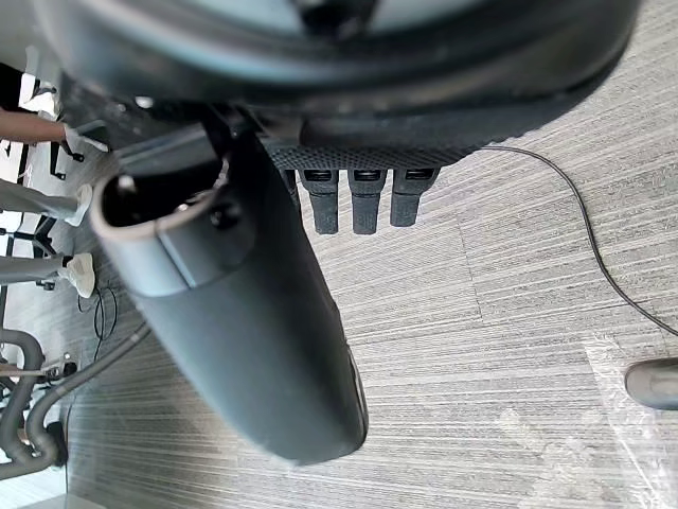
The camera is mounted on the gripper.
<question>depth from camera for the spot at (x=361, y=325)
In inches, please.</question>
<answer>29.7 in</answer>
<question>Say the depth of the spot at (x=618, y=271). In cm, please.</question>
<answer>49.9 cm</answer>
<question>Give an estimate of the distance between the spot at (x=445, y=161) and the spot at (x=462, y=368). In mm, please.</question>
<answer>608 mm</answer>
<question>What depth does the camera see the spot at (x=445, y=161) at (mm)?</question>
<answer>98 mm</answer>
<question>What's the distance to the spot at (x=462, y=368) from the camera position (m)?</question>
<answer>0.618 m</answer>
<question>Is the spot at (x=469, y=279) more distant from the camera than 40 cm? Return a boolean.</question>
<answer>True</answer>
